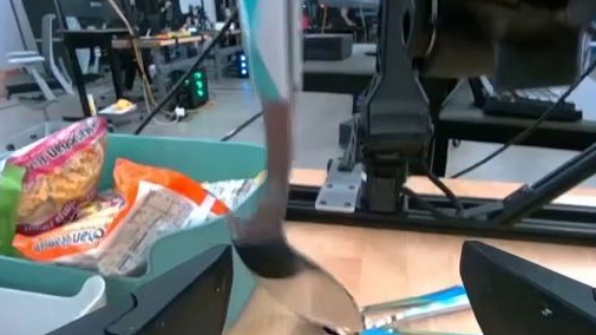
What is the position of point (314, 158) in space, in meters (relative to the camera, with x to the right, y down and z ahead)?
(0.131, -0.066, 2.994)

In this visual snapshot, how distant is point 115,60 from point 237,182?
4324 mm

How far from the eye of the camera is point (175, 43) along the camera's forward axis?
454.9cm

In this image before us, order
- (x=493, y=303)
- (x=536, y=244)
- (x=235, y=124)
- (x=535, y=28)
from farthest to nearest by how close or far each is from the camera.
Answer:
1. (x=235, y=124)
2. (x=536, y=244)
3. (x=535, y=28)
4. (x=493, y=303)

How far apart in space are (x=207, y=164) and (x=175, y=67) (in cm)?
452.8

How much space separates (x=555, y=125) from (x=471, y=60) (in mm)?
570

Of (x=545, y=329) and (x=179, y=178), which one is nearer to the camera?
(x=545, y=329)

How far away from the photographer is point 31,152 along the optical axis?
0.325 m

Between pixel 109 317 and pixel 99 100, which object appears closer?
pixel 109 317

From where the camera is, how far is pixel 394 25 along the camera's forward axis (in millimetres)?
399

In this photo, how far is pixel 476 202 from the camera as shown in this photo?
474mm

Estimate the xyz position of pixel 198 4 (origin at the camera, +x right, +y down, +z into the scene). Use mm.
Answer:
(-1327, -2188, 5268)

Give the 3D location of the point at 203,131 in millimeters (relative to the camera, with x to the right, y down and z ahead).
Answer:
(-915, -345, 3766)

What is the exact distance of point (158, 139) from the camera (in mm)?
429

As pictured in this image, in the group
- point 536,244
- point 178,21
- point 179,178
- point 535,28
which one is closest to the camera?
point 535,28

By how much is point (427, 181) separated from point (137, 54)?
4.167 meters

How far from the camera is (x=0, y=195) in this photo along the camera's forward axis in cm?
30.1

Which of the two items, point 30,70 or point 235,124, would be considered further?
point 235,124

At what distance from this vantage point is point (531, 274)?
0.258 feet

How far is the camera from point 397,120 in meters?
0.419

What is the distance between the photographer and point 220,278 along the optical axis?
0.309 feet

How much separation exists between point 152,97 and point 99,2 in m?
1.014

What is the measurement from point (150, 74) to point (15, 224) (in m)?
4.468
